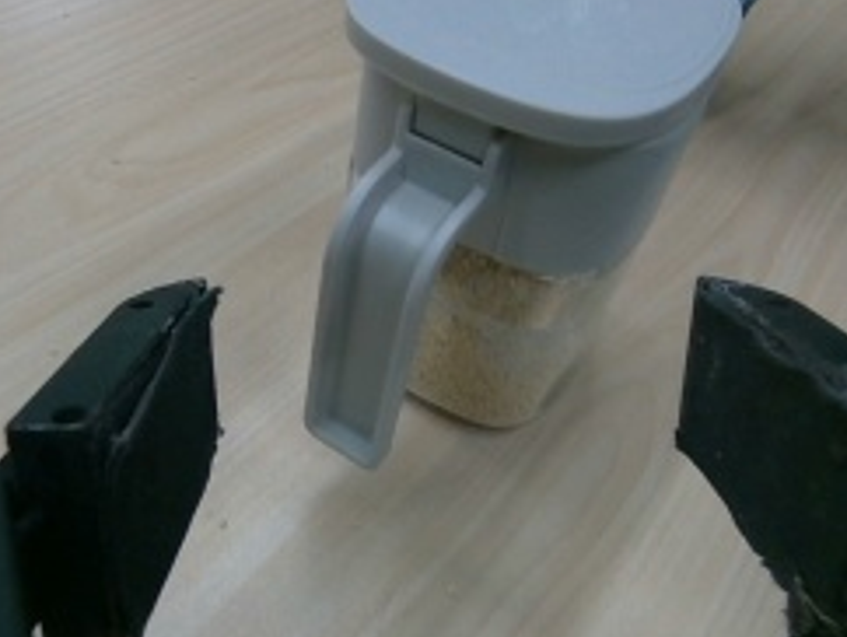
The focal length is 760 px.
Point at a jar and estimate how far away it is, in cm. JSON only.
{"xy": [526, 169], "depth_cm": 14.8}
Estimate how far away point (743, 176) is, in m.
0.32
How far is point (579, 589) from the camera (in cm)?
19.1
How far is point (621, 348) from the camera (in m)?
0.25
